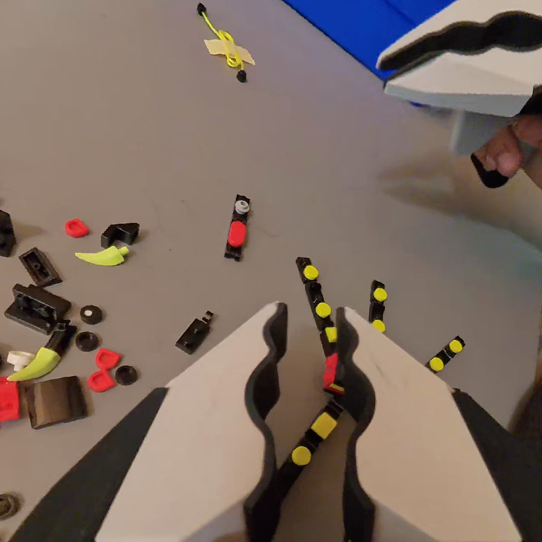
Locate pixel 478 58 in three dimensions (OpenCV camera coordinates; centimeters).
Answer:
(9.3, -9.1, 19.4)

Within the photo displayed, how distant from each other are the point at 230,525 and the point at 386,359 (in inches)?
2.26

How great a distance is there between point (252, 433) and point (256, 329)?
1.66 inches

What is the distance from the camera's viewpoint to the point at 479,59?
0.19m

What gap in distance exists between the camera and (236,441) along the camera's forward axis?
7.8 centimetres

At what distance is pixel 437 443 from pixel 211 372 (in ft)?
0.18

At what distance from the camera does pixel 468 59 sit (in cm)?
19.4

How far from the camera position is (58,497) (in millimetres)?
69

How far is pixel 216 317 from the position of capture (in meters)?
0.20

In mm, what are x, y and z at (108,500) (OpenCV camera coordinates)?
(-28, 40, 67)

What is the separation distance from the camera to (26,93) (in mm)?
243

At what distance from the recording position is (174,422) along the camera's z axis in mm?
85

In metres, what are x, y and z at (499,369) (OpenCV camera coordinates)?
(0.152, 0.065, 0.249)

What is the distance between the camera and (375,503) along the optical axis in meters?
0.06

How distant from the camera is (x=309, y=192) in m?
0.28
